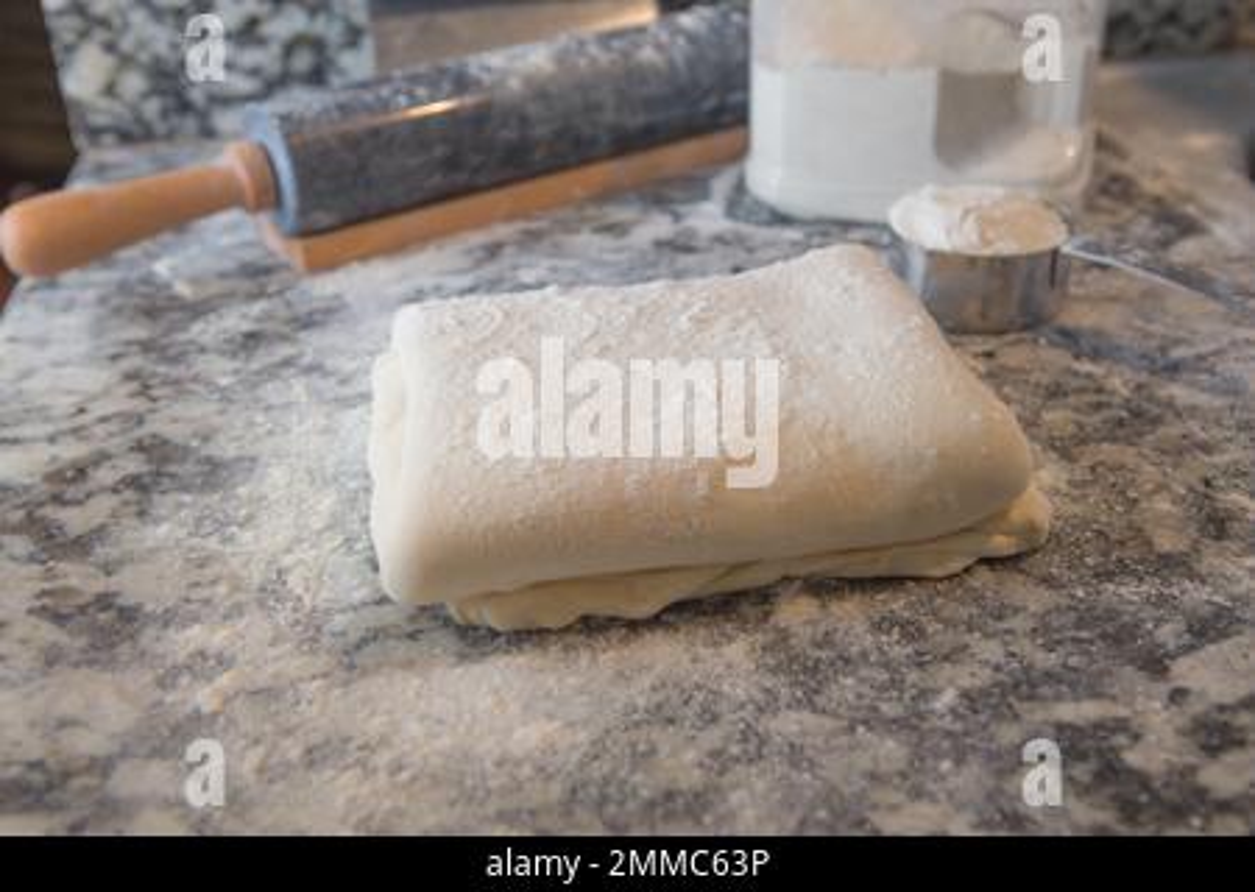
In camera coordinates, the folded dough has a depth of 63.2 cm.
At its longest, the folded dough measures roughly 20.4 cm.
